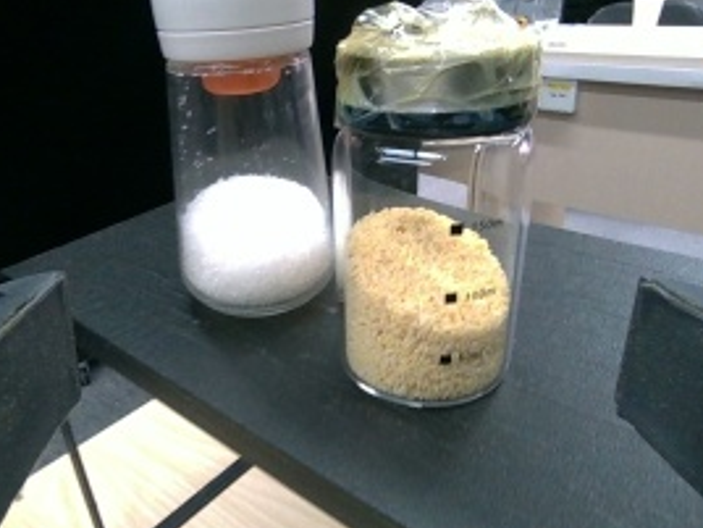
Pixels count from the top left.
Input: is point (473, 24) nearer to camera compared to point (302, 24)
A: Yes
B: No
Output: A
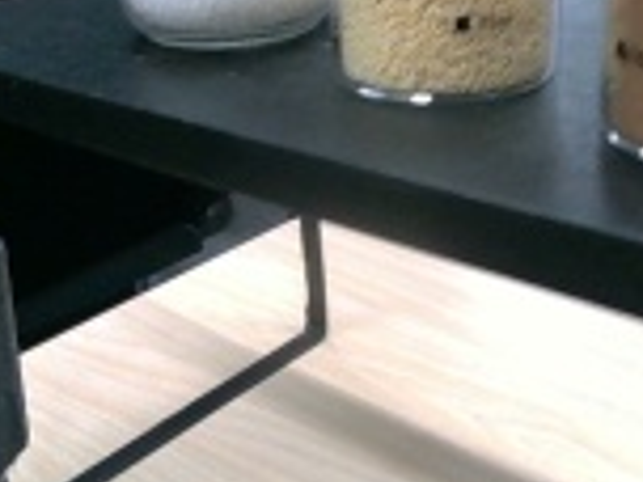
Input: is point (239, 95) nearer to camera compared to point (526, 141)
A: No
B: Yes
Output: A
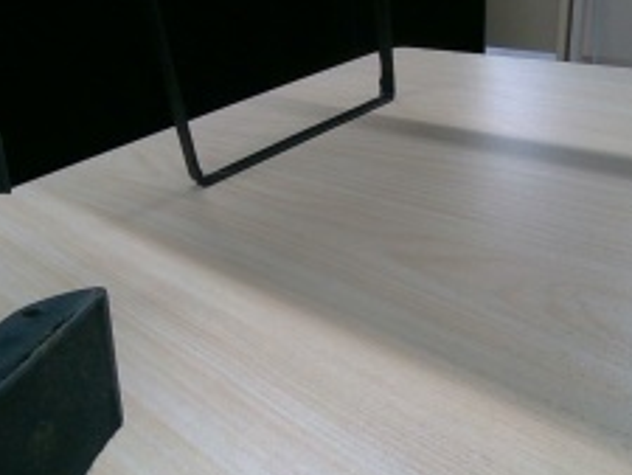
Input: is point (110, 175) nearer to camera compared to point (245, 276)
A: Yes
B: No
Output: B
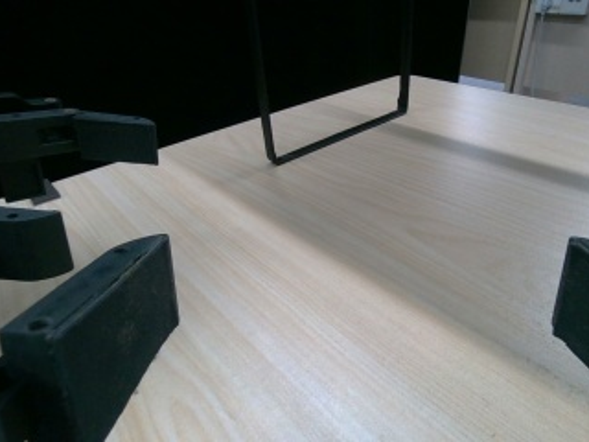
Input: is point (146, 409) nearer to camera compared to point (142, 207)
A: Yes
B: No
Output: A
